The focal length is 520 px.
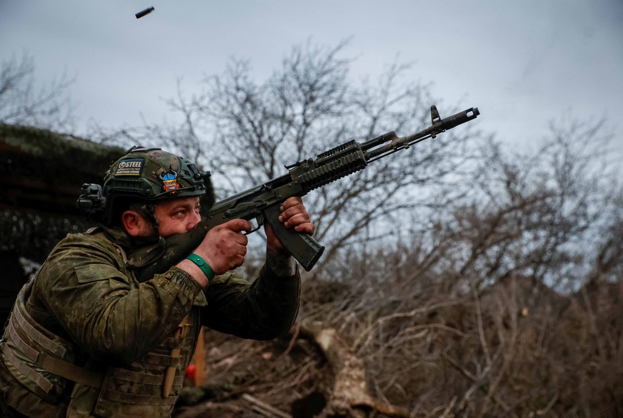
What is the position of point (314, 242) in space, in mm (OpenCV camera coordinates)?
(17, 175, 2723)

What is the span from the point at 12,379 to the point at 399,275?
8400 millimetres

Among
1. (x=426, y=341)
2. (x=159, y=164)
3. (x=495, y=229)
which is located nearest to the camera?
(x=159, y=164)

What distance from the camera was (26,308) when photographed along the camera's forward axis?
260cm

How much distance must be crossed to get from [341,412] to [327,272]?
4.44m

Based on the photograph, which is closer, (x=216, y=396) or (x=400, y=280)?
(x=216, y=396)

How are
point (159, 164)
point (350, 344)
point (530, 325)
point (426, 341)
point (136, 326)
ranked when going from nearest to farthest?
point (136, 326) < point (159, 164) < point (350, 344) < point (426, 341) < point (530, 325)

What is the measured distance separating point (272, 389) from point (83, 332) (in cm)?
569

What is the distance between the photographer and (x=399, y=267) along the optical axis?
10.1 m

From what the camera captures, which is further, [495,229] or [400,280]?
[495,229]

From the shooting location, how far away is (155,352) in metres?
2.66

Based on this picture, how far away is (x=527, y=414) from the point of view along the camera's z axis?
777cm

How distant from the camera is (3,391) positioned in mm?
2541

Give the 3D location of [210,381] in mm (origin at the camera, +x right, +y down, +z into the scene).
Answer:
(-1578, 2681, 8109)

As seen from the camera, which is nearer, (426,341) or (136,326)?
(136,326)

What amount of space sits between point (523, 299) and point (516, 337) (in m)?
3.20

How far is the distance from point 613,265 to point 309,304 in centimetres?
1012

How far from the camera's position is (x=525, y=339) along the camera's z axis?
9.03 m

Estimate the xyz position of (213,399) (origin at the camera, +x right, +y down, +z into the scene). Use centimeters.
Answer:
(-133, 259, 707)

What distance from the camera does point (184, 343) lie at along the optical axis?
2797 mm

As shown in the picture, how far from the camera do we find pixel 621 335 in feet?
31.0

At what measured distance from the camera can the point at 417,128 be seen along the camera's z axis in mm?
8875

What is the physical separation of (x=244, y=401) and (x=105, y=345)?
539 centimetres
